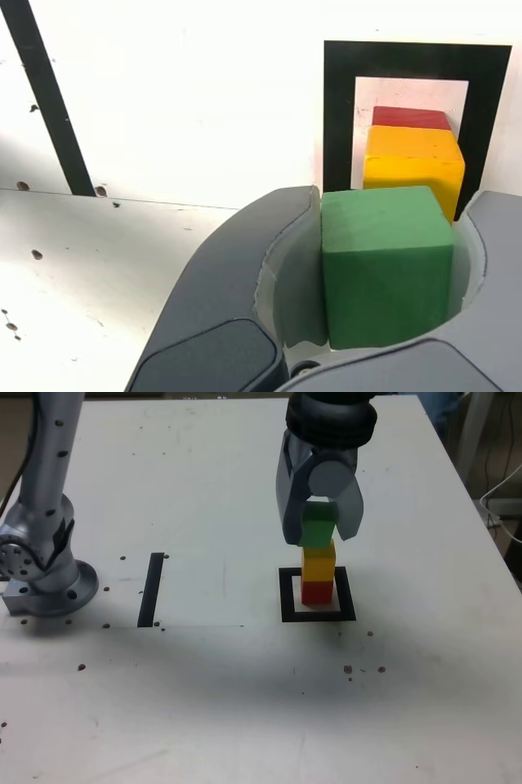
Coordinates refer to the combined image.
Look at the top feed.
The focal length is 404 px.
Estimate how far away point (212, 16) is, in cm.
21.9
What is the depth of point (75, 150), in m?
0.28
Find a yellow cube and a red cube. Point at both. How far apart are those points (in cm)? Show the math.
Yellow cube: pixel (413, 171), depth ≈ 16.3 cm
Red cube: pixel (410, 115), depth ≈ 21.7 cm
Difference in the image plane ≈ 3.9 cm
Depth difference = 21.7 - 16.3 = 5.4 cm
Distance = sqrt(difference in the image plane^2 + depth difference^2) = sqrt(3.9^2 + 5.4^2) = 6.7 cm
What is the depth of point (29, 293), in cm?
36.5
